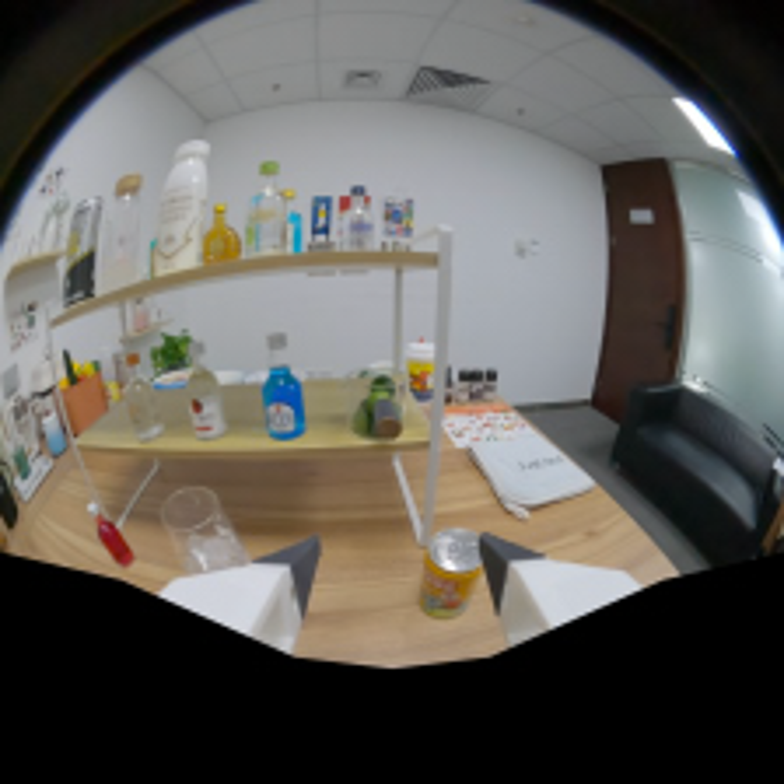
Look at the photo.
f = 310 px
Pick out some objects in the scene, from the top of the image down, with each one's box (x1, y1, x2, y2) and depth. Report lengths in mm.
white plastic bottle: [154, 140, 210, 276], 181 mm
clear glass bottle: [256, 161, 287, 256], 212 mm
clear glass bottle: [346, 186, 374, 252], 310 mm
small yellow bottle: [203, 203, 242, 262], 300 mm
two-tier shelf rack: [46, 224, 452, 546], 302 mm
green potted plant: [150, 329, 192, 374], 1227 mm
clear glass bottle: [262, 332, 304, 441], 265 mm
clear glass bottle: [186, 343, 228, 441], 255 mm
clear glass bottle: [122, 354, 164, 441], 247 mm
clear glass bottle: [455, 368, 472, 402], 768 mm
clear drinking glass: [161, 486, 252, 574], 237 mm

